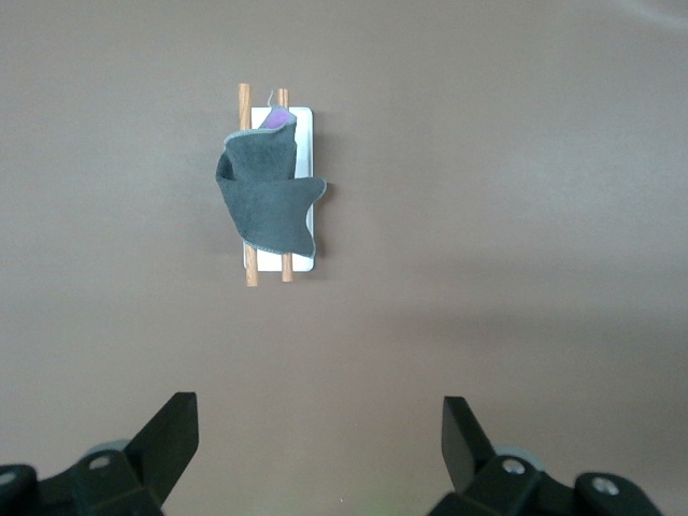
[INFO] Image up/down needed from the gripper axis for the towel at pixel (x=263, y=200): up
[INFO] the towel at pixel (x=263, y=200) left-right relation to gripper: left
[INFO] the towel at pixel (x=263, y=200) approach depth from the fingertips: 33.5 cm
